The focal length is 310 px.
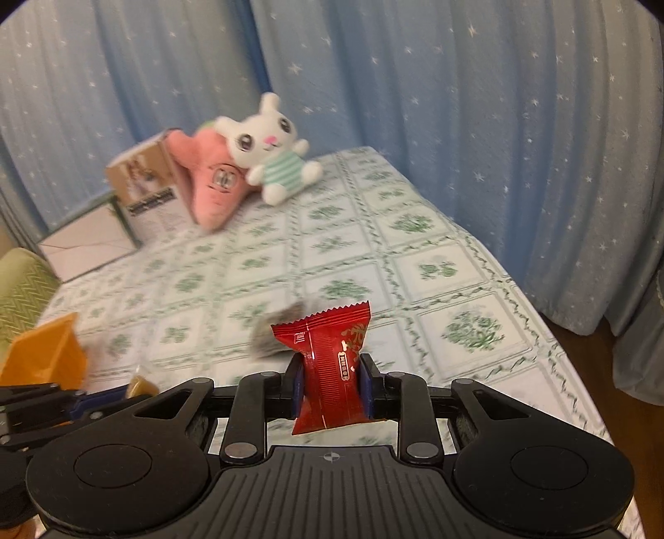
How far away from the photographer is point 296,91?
1.879ft

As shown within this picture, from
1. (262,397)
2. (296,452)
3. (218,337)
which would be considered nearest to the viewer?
(296,452)

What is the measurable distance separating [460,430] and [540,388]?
0.176 metres

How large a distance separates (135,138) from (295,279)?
798mm

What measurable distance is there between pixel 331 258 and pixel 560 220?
0.843 meters

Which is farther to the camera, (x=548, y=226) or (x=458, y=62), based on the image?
(x=548, y=226)

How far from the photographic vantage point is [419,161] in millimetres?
722

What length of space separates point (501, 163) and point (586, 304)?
25.93 inches

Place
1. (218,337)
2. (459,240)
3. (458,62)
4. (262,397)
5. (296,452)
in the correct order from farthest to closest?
(458,62) → (459,240) → (218,337) → (262,397) → (296,452)

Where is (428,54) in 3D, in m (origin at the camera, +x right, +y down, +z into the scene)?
(0.220, -0.520, 0.528)

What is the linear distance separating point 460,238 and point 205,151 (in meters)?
0.443

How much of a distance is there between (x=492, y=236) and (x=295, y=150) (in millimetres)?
608

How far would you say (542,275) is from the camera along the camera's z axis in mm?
931

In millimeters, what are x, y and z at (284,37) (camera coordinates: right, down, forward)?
(-96, -519, 486)

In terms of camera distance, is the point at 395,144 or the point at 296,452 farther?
the point at 395,144

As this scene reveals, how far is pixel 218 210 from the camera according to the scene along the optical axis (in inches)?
18.79

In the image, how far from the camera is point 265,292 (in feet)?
1.149

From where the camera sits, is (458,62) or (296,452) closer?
(296,452)

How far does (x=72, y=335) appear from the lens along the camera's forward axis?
0.298 metres

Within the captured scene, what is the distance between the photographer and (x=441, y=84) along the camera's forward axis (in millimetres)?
572

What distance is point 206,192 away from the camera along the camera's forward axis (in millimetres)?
490

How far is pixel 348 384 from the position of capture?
0.420 ft

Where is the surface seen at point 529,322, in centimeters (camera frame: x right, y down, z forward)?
(17.8, 3.1, 23.7)
